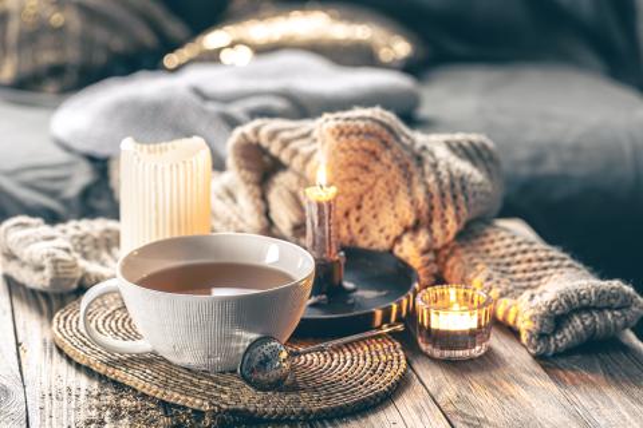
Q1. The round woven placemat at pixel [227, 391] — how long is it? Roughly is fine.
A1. around 213 mm

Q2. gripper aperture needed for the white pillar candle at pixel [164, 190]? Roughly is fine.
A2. around 69 mm

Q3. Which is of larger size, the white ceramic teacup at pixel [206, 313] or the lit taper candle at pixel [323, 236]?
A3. the white ceramic teacup

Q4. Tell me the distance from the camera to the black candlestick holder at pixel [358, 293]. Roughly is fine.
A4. around 1081 mm

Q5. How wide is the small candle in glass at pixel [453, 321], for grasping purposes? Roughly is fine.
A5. around 52 mm

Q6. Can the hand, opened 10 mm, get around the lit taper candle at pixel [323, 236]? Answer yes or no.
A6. no

